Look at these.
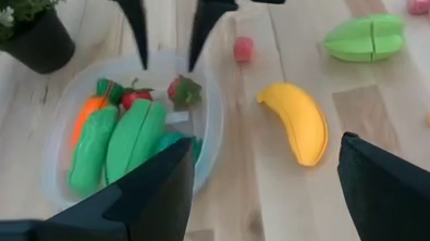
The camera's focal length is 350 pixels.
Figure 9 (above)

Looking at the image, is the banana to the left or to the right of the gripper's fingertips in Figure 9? right
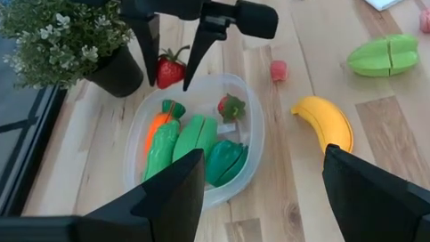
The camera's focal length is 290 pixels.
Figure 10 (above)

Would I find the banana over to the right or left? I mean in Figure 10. right
